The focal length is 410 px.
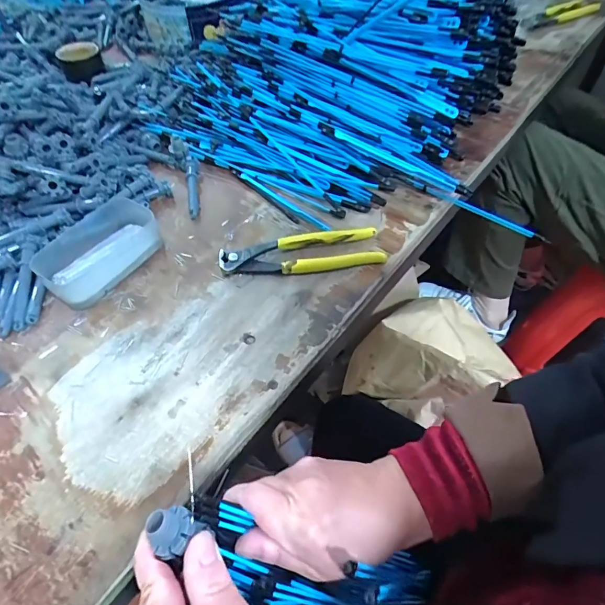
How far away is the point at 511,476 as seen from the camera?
0.846ft

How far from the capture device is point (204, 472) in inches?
11.89

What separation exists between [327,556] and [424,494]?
2.79 inches

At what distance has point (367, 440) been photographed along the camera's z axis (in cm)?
54.2

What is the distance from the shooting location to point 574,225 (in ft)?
2.293

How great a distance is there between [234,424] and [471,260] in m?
0.754

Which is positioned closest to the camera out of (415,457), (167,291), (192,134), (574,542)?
(574,542)

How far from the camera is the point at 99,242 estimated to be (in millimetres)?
458

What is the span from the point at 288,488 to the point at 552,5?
953mm

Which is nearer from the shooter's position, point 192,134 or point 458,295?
point 192,134

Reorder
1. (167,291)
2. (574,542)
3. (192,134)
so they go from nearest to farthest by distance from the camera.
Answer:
(574,542) < (167,291) < (192,134)

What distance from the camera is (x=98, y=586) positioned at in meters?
0.261

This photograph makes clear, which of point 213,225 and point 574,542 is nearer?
point 574,542

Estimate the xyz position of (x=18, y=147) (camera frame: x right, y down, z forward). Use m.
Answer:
(-0.324, -0.176, 0.469)

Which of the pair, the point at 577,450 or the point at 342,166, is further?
the point at 342,166

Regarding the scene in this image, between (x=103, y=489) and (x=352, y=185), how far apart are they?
1.234 ft

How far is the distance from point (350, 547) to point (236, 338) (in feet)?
0.646

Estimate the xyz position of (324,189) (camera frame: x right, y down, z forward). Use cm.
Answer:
(2.6, -13.2, 48.1)

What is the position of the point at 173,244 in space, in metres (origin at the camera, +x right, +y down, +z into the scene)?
(-0.141, -0.064, 0.451)

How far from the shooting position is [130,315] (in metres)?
0.392

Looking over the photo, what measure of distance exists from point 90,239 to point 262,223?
0.189 meters

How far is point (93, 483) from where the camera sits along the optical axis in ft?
0.984

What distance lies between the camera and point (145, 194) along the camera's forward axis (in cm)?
48.5
